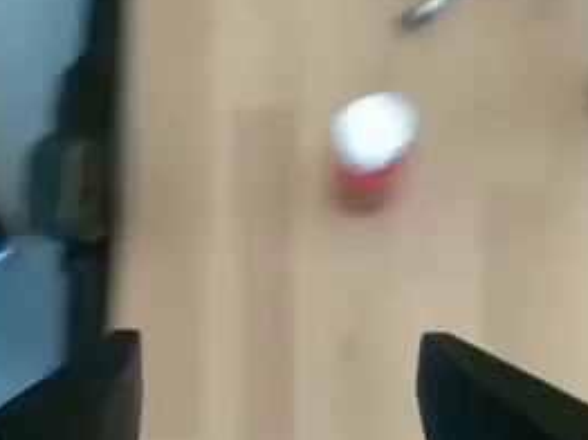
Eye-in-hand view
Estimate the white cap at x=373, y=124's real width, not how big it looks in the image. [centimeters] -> 3.2 centimeters
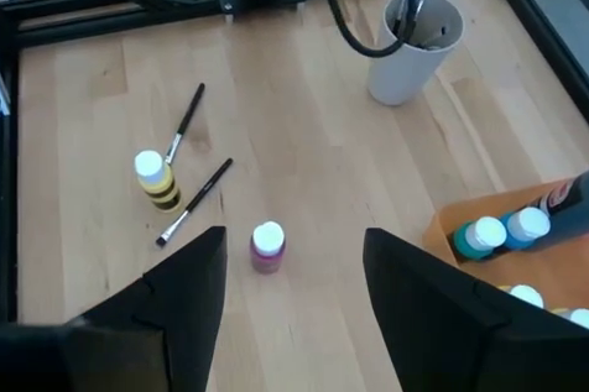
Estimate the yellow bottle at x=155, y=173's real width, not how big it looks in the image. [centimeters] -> 3.2 centimeters
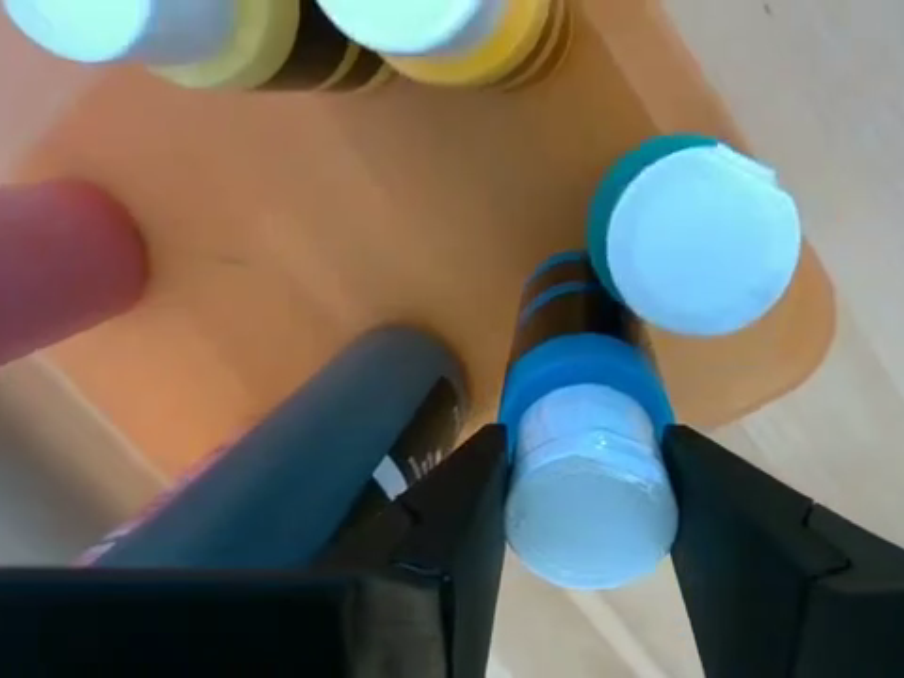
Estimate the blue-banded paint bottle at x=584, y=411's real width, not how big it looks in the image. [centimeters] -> 2.9 centimeters
